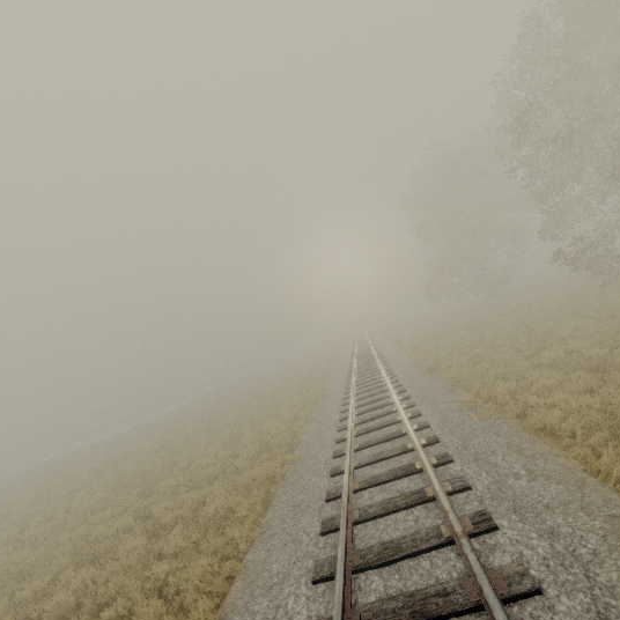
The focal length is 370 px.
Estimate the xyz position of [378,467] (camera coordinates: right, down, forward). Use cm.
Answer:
(144, 330, 755)

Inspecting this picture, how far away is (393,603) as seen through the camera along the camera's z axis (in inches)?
152

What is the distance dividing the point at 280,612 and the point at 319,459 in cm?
508

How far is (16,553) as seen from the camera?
11335 mm

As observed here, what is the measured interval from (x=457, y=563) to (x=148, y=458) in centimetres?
1939

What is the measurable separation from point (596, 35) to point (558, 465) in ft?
73.7

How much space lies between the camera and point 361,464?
791 cm

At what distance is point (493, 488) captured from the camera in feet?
17.7

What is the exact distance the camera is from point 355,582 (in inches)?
176

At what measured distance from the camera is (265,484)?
394 inches

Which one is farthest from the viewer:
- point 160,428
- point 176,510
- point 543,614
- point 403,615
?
point 160,428

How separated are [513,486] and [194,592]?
18.0 ft

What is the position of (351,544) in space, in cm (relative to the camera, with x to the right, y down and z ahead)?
(59, 336, 517)

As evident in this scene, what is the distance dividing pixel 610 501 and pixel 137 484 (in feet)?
53.4

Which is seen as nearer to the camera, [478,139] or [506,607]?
[506,607]

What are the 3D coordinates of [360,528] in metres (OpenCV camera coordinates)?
(0.79, 3.40, 5.62)

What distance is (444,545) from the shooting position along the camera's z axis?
177 inches

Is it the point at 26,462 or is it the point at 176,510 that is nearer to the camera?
the point at 176,510

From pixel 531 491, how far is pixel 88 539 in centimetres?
1191

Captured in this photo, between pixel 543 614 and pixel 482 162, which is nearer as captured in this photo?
pixel 543 614

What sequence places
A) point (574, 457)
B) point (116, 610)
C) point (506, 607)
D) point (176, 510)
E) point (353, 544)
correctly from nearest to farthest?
point (506, 607), point (353, 544), point (574, 457), point (116, 610), point (176, 510)

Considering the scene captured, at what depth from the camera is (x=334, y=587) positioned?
454cm
